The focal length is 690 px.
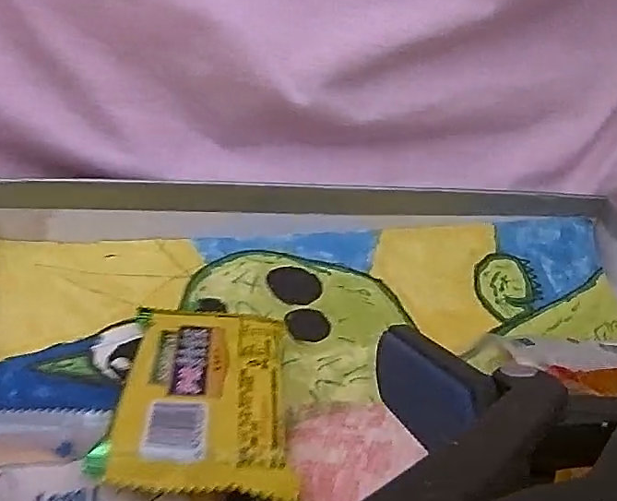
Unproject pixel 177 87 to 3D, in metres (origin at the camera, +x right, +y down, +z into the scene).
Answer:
(-0.058, -0.073, 0.300)

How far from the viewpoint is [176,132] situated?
12.19 inches

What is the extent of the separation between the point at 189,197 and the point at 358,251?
0.084 metres

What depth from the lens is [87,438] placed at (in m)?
0.195

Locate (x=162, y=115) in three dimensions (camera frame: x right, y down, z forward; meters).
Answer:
(-0.066, -0.061, 0.304)

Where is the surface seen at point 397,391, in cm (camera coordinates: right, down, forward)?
(2.0, 3.0, 14.4)

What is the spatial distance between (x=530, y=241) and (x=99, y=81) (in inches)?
9.19

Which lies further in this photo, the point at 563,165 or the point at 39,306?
the point at 563,165

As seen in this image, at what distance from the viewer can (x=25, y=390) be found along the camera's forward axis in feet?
0.774

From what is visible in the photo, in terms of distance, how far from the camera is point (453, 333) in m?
0.308

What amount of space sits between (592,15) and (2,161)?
1.076 ft

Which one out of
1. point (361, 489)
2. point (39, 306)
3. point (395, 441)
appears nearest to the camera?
point (361, 489)

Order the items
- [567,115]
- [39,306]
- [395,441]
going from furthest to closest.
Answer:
[567,115]
[39,306]
[395,441]

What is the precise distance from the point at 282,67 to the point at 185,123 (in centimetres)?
5.1

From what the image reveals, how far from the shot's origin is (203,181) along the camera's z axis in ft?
1.009

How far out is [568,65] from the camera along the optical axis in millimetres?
364

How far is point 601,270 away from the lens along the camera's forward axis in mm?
359

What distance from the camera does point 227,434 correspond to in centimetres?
19.3

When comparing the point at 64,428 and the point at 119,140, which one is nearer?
the point at 64,428

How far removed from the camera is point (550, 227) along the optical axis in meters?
0.364

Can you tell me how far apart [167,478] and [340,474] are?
5.1 centimetres

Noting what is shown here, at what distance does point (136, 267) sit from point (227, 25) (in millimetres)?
114

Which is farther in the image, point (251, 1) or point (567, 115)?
point (567, 115)
